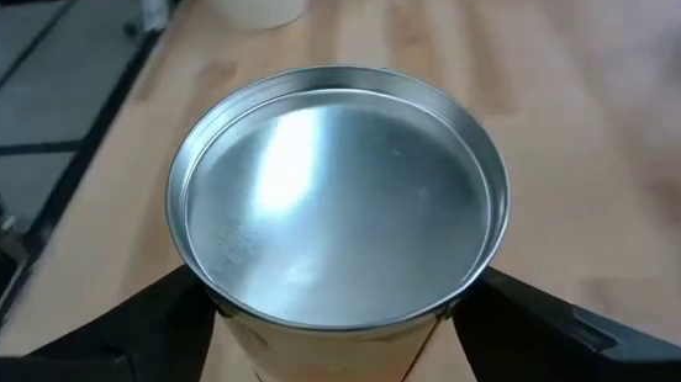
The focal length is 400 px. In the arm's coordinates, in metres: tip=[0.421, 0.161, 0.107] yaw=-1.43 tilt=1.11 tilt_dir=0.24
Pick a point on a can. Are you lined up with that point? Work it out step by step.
Can: pixel (338, 187)
Going straight down, the gripper lands at: (343, 278)
Gap right in the picture ≈ 0.002 m
Gap up in the picture ≈ 0.014 m
Picture right, in the arm's axes = (cos(yaw), sin(yaw)) = (cos(-1.43), sin(-1.43)) = (0.140, -0.990)
Picture up, in the arm's axes = (-sin(yaw), cos(yaw)) = (0.990, 0.140)
Move = gap right × picture right + gap up × picture up = 0.002 × (0.140, -0.990) + 0.014 × (0.990, 0.140) = (0.014, 0.000) m
Target = tip + move = (0.421, 0.161) + (0.014, 0.000) = (0.435, 0.161) m
Length of the move = √(0.014² + 0.000²) = 0.014 m
Lined up (within 0.02 m)? 0.014 < 0.02, so yes
